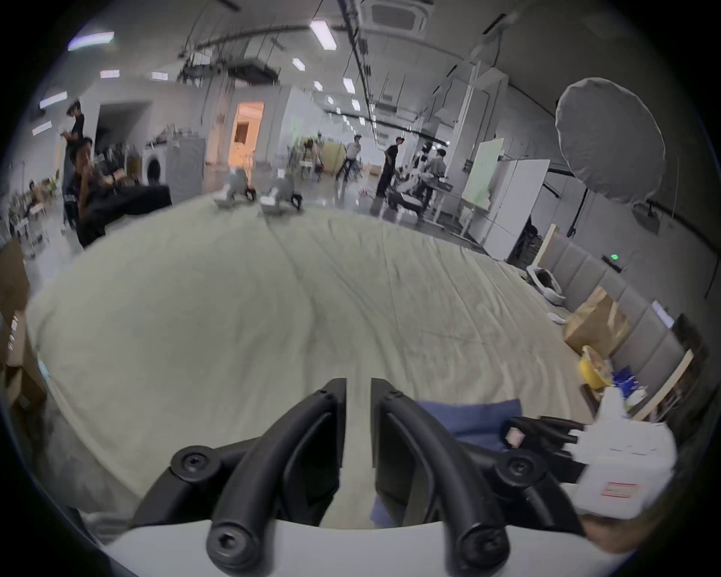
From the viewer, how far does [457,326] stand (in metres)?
0.44

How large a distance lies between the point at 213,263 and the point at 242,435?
36.4cm

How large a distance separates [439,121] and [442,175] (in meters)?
3.73

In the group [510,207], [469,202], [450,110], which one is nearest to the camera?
[510,207]

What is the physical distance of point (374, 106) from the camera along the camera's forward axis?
5501 mm

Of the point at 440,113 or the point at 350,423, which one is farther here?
the point at 440,113

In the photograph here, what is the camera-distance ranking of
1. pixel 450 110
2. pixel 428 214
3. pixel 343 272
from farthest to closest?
pixel 450 110 → pixel 428 214 → pixel 343 272

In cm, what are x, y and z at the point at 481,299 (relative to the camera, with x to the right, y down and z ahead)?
(37.0, 3.1, 58.7)

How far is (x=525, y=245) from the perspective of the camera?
3204 millimetres

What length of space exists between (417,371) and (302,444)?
280 millimetres

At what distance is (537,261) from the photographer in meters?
1.10

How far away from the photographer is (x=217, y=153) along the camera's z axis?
5045 millimetres

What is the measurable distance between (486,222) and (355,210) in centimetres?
242.7

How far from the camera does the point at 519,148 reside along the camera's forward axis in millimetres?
4630

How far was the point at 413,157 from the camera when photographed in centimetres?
377.6

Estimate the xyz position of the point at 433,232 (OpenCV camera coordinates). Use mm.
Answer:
(1254, -982, 3465)

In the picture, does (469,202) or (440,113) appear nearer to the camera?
(469,202)

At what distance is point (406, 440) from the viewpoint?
64mm

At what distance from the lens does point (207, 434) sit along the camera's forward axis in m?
0.15

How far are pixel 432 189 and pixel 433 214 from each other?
20.77 inches

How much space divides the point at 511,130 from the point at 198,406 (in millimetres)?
8317

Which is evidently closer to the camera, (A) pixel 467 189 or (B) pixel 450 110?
(A) pixel 467 189

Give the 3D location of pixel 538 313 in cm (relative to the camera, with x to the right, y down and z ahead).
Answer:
(70.3, 9.6, 65.0)
